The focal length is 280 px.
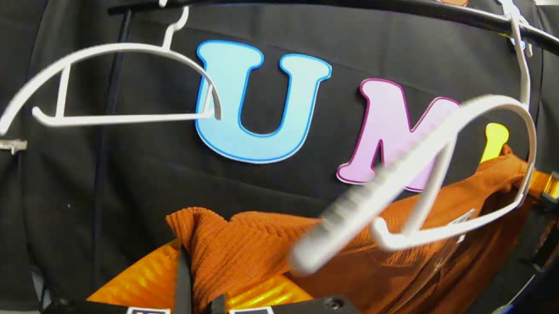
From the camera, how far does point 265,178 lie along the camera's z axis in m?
0.614

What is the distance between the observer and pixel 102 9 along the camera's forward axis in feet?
1.610

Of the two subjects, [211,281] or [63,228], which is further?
[63,228]

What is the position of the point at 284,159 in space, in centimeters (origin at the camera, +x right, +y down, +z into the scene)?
(1.2, 0.7, 60.7)

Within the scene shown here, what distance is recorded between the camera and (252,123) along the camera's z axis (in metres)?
0.588

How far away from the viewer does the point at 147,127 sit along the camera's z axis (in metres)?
0.565

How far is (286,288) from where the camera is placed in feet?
0.308

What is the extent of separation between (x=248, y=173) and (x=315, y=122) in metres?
0.197

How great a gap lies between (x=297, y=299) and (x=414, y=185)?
658mm

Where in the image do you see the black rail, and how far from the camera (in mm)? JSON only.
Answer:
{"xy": [334, 1], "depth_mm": 190}

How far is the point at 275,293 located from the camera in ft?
0.295

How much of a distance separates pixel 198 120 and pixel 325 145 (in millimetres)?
291

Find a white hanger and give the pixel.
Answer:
(444, 177)

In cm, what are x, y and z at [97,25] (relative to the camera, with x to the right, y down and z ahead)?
(-45.4, -38.1, 50.0)

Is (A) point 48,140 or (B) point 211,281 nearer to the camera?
(B) point 211,281

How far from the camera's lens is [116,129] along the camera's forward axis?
0.559 m

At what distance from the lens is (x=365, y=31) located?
22.56 inches

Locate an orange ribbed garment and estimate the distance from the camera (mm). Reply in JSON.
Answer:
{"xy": [266, 249], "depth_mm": 117}

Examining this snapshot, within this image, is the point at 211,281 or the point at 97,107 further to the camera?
the point at 97,107

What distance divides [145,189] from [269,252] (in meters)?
0.582
